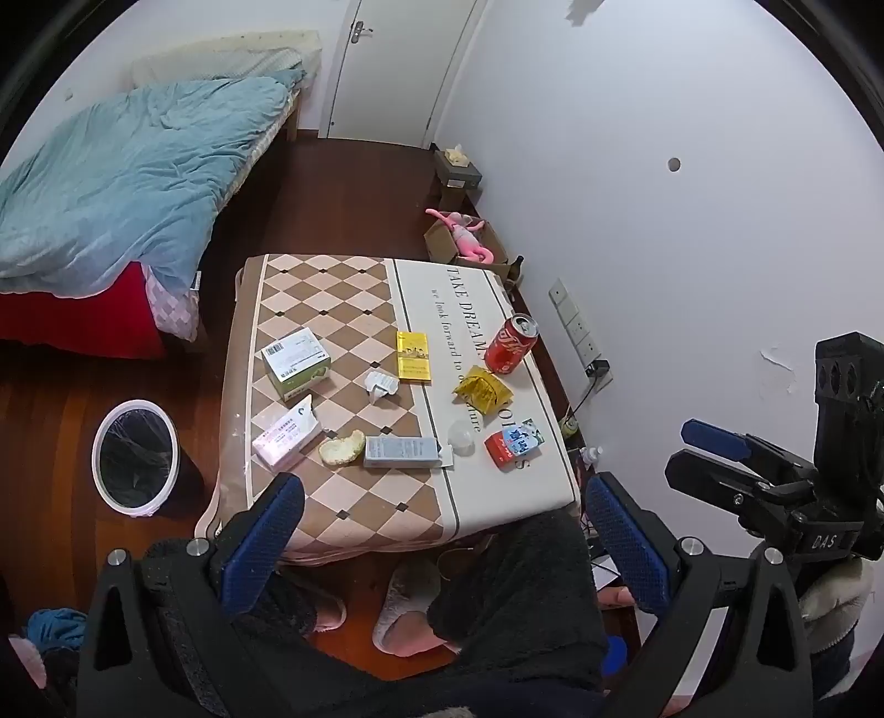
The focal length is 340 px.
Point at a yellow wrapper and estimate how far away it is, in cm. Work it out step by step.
Pixel: (480, 387)
Edge pixels: (465, 376), (502, 406)
Size in pixels = √((502 - 465)² + (406 - 376)²) = 48 px
Physical size ≈ 8.0 cm
Distance = focal length · physical size / size in pixels = 340 · 8.0 / 48 = 56.7 cm
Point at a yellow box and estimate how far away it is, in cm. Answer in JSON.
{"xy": [412, 350], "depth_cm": 59.4}
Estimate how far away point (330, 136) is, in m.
2.097
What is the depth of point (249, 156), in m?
0.843
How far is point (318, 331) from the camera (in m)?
0.569
